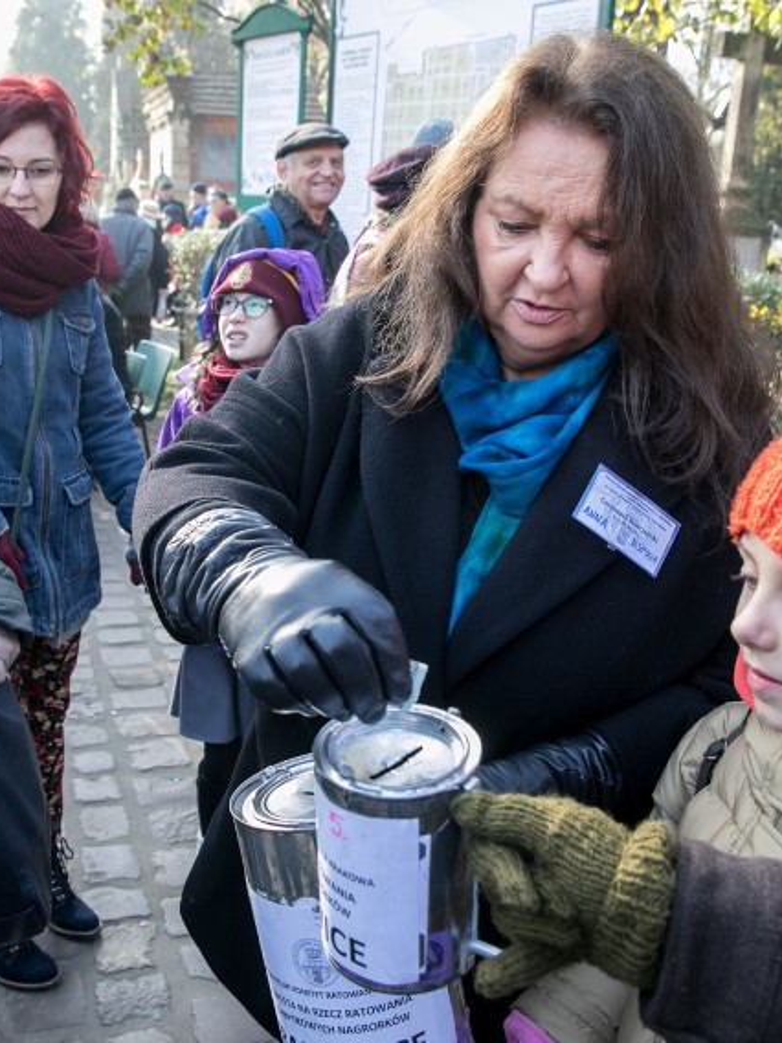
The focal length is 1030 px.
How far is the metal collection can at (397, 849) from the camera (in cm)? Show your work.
Edges: (395, 708), (408, 994)
Real span ≈ 29.5 cm
Span in pixels = sqrt((408 - 395)^2 + (994 - 708)^2) = 286 px
Depth = focal length * real span / span in pixels = 1030 * 29.5 / 286 = 106.2 cm
